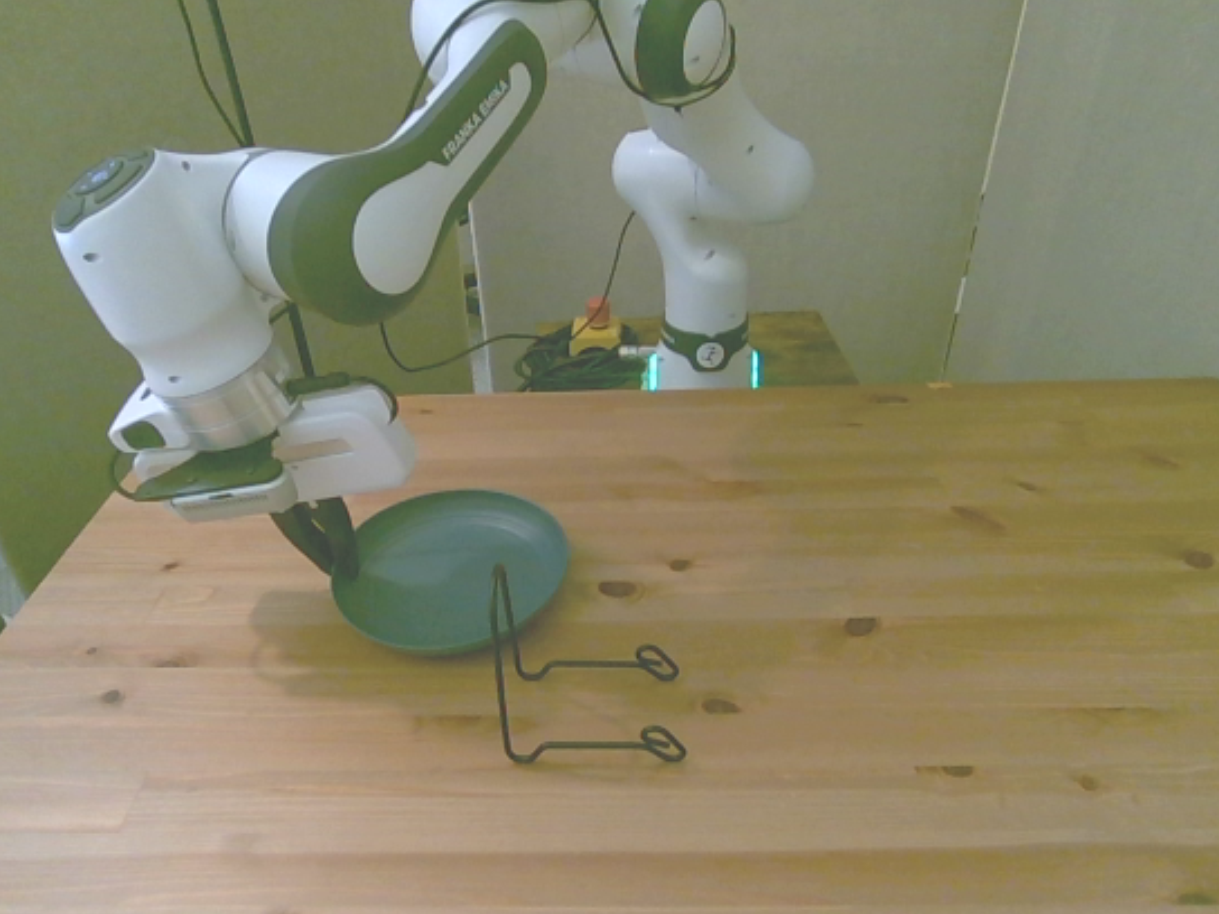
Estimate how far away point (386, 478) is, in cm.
62.5
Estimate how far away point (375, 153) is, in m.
0.521
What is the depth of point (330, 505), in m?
0.671
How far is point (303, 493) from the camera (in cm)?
64.2
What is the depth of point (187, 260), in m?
0.510
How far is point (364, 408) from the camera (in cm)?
59.4
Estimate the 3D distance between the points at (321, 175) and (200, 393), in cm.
16.1
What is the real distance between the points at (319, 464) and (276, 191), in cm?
19.4
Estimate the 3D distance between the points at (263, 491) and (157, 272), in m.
0.193
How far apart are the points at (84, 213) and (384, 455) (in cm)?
23.1
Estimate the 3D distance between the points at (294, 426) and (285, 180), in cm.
16.6
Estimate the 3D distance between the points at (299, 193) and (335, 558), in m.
0.311
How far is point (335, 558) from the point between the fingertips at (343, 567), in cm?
2.6
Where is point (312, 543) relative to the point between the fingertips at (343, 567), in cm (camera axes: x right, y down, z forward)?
-1.5, -2.4, -3.5
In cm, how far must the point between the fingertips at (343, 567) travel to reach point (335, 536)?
5.2
